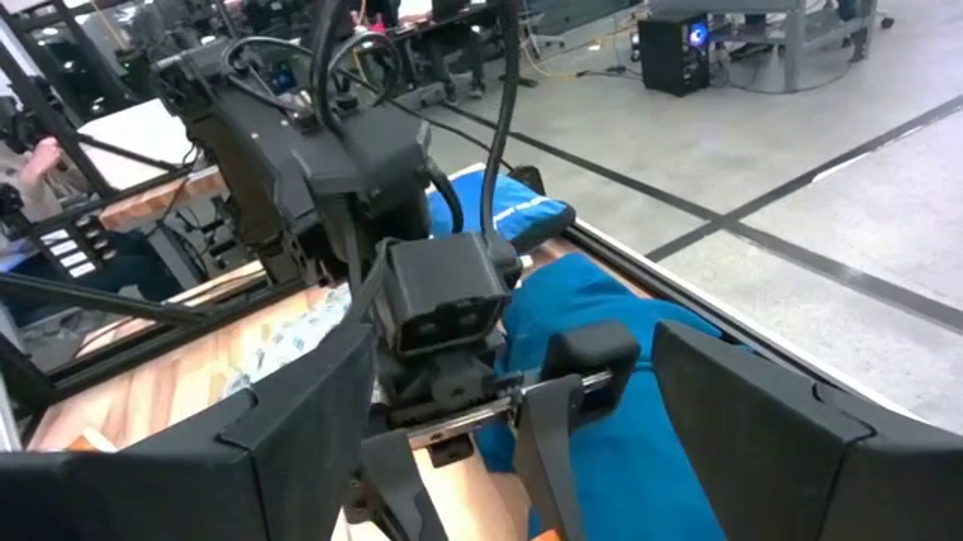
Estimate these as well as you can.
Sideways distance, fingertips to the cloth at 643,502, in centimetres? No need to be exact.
8 centimetres to the right
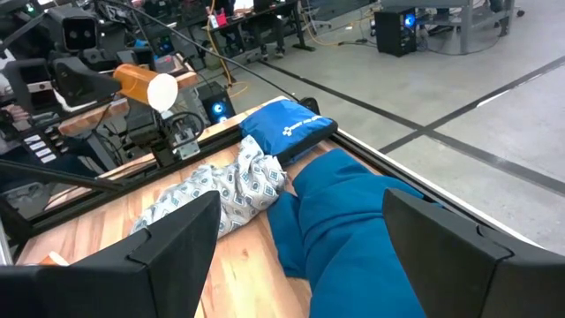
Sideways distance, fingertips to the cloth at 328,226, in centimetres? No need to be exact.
5 centimetres to the right
